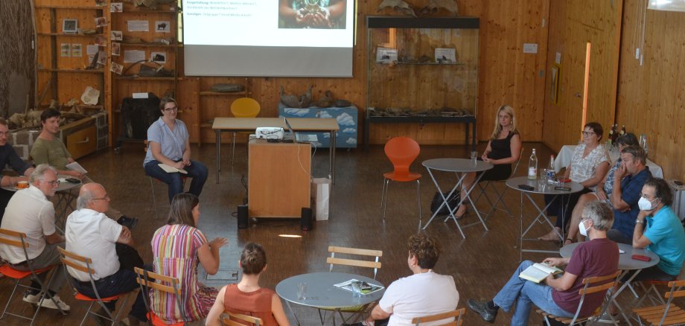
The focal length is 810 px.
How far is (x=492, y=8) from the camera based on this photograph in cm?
1244

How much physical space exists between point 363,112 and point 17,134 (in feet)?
16.7

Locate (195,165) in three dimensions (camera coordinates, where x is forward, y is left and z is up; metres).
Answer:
(8.12, 1.48, -0.03)

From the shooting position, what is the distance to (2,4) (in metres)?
10.8

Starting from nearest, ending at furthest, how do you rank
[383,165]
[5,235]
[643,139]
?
1. [5,235]
2. [643,139]
3. [383,165]

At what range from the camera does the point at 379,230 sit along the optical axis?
7828 mm

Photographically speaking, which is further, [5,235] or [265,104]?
[265,104]

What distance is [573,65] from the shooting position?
1108 cm

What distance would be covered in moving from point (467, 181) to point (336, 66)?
4688mm

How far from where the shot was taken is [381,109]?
12.4 metres

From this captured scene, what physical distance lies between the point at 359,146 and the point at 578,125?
3344 mm

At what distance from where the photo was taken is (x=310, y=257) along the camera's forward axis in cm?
695

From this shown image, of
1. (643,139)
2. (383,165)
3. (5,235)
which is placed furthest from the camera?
(383,165)

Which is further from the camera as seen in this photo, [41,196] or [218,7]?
[218,7]

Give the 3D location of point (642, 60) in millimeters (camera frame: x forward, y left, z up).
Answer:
(8469, -3139, 1072)

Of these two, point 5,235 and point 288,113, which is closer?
point 5,235

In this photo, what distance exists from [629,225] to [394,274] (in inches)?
73.5

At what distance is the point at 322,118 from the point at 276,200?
267cm

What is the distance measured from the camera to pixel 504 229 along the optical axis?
7.90 meters

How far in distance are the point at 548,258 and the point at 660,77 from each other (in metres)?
3.62

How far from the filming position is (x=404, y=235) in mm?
7688

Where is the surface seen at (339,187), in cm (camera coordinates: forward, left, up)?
(961, 3, -30)

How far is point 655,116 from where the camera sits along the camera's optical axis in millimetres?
8031
